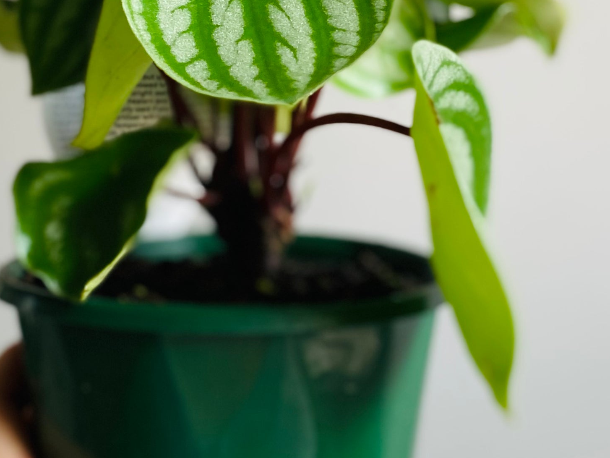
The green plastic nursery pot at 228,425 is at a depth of 32.7 centimetres.
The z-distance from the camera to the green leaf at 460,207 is 24.4 centimetres.
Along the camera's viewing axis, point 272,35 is 24.0 centimetres out.
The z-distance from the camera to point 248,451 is 33.0 centimetres.
